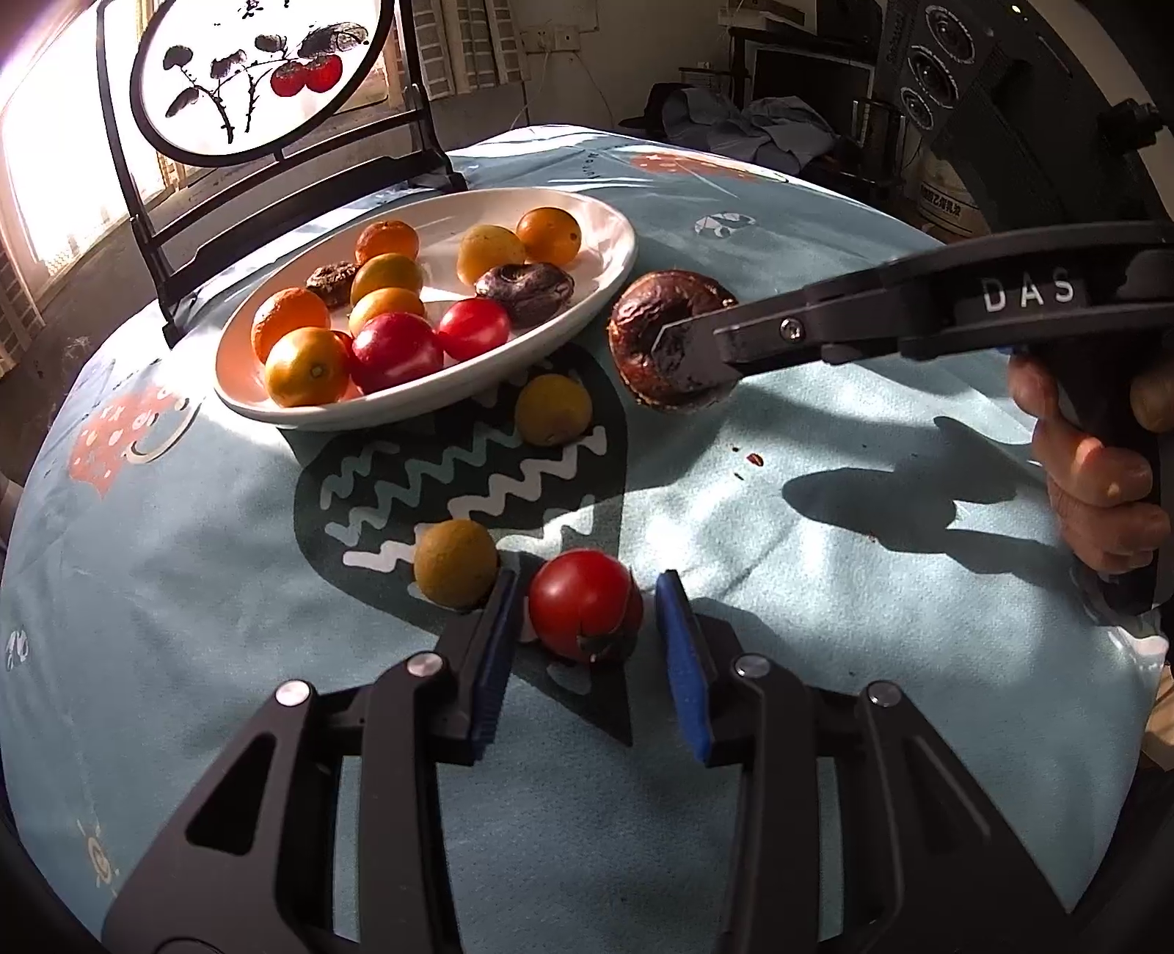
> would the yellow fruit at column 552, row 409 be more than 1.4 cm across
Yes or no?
Yes.
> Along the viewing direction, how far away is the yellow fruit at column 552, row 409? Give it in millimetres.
161 mm.
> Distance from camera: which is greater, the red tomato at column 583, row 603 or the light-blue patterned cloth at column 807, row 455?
The light-blue patterned cloth.
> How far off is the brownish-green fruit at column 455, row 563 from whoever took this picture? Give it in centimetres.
12.2 cm.
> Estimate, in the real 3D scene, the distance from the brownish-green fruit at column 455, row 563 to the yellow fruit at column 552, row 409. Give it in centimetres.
6.7 cm.
